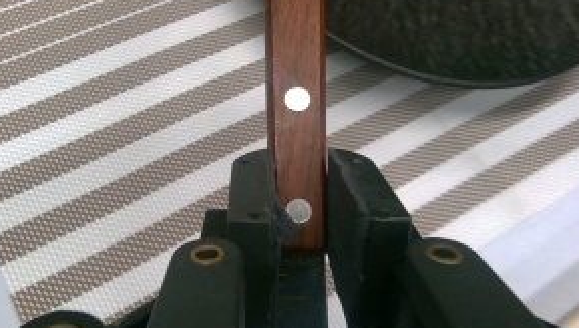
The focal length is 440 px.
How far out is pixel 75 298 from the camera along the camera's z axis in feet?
0.48

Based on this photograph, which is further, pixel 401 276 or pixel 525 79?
pixel 525 79

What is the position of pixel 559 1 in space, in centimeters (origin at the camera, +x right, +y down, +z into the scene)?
(12.8, -7.7, 22.0)

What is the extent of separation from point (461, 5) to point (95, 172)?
182 mm

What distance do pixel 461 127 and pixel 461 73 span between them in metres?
0.03

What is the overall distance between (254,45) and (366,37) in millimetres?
49

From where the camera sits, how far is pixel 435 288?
6.6cm

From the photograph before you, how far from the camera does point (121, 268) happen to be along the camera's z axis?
0.15 meters

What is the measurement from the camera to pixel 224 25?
7.82 inches

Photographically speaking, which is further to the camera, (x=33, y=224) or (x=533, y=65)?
(x=533, y=65)

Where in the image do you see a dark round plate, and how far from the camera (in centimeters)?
(473,1), 21.7 centimeters

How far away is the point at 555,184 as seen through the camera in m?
0.20

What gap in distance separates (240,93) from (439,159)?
0.296 feet

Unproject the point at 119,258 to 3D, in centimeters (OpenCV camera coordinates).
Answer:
(-6.2, 3.5, 15.4)

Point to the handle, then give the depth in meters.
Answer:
(294, 51), 0.100 meters

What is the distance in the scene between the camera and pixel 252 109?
0.609 feet

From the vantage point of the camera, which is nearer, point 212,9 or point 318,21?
point 318,21

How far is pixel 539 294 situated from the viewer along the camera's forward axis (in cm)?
17.9

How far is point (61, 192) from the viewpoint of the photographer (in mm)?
158
